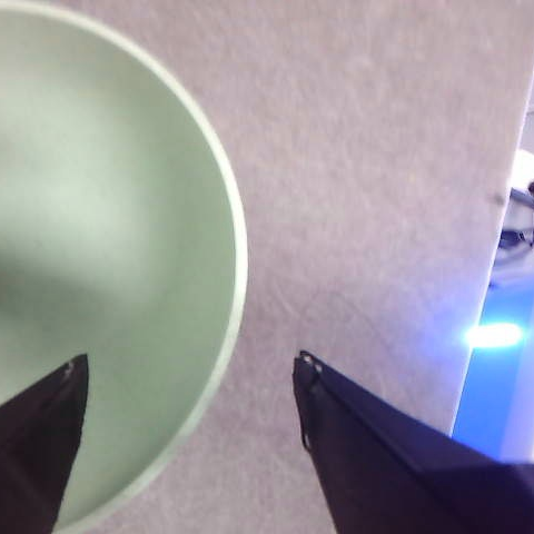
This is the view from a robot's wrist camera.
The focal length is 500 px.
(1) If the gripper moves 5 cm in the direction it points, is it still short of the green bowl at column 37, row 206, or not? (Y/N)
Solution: Y
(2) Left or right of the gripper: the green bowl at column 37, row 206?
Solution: left
